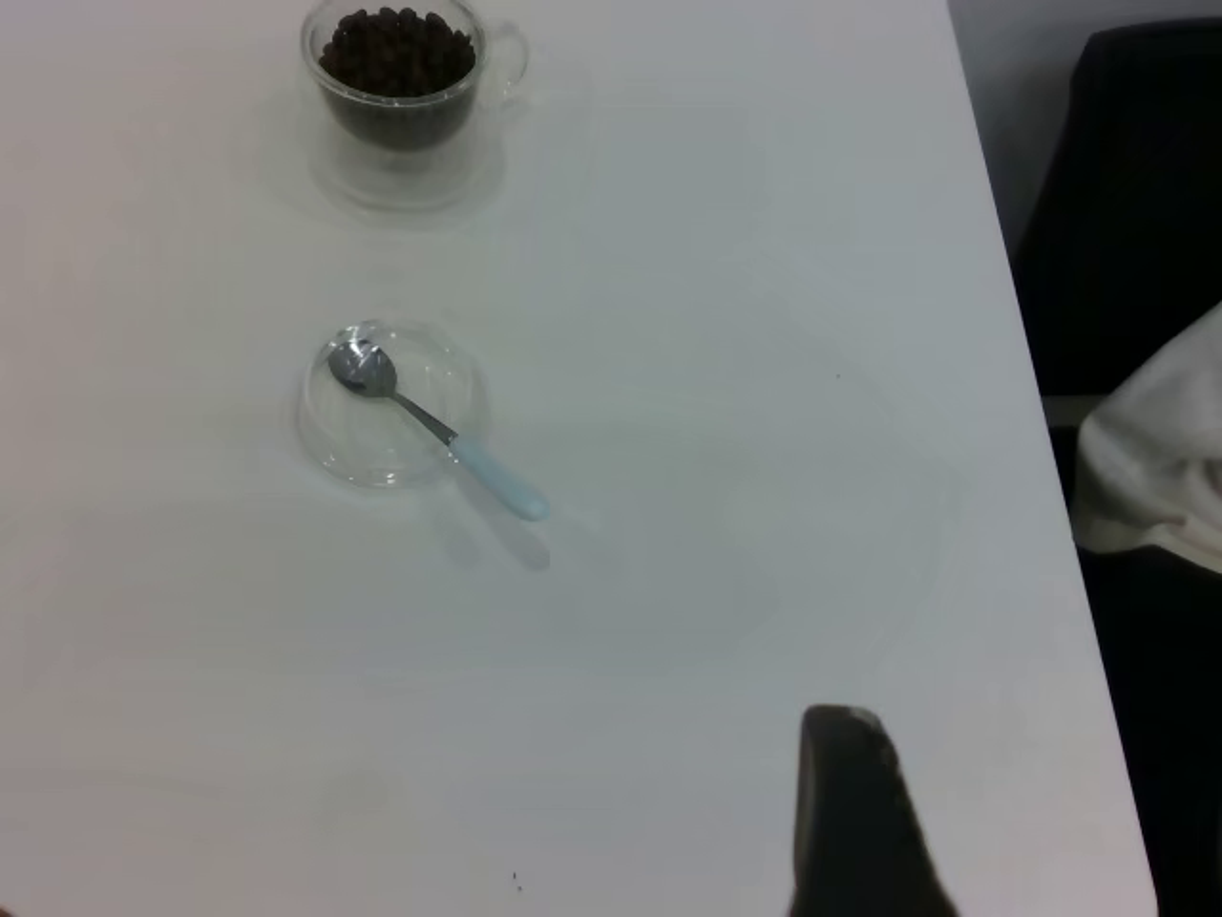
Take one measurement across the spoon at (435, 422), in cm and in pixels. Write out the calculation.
Actual span ≈ 12.5 cm
Edges: (337, 348), (549, 507)
Apparent span = √((549 - 337)² + (507 - 348)²) = 265 px
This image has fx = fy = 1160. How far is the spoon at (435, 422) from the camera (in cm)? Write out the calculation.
Depth = focal length · actual span / apparent span = 1160 · 12.5 / 265 = 54.7 cm
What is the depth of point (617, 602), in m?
0.497
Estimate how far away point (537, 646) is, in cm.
48.3
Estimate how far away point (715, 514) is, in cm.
52.3
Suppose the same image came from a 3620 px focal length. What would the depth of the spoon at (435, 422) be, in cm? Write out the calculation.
Depth = focal length · actual span / apparent span = 3620 · 12.5 / 265 = 170.8 cm
